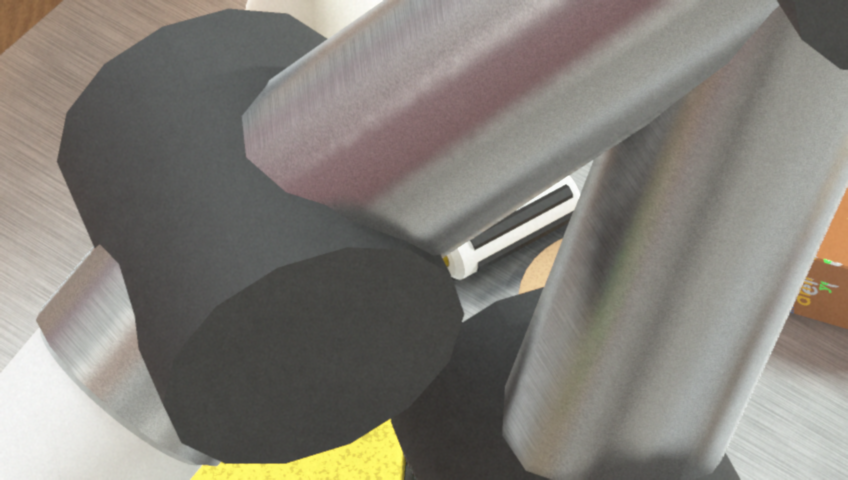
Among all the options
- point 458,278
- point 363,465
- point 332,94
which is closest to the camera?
point 332,94

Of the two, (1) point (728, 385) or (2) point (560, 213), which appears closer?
(1) point (728, 385)

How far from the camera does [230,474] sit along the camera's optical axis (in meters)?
1.499

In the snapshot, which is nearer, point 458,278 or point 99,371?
point 99,371

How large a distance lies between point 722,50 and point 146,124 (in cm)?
20.7

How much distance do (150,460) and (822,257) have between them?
44.7 centimetres

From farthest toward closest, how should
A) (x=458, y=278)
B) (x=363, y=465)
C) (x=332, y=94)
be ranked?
(x=458, y=278), (x=363, y=465), (x=332, y=94)

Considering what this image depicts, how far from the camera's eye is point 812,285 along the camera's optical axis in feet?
5.199

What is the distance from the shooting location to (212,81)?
121.3cm

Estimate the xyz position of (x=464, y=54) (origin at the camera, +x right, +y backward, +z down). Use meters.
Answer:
(0.013, -1.143, -0.059)

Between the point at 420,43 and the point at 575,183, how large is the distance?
509mm

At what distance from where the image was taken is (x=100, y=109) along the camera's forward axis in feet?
4.032

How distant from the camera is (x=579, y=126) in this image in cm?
114.6

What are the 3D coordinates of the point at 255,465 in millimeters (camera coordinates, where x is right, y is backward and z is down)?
(-71, -1502, 95)

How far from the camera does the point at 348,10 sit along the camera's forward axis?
1510 mm

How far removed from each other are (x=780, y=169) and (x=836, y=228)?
1.413ft

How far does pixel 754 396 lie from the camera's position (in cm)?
157.4

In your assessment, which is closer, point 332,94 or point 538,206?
point 332,94

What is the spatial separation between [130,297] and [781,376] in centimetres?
45.7

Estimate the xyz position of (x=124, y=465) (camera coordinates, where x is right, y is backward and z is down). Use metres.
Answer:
(-0.102, -1.217, 0.077)

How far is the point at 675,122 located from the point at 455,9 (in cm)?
8.1

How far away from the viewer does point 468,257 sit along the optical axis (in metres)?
1.600

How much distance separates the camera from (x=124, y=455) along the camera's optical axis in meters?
1.216
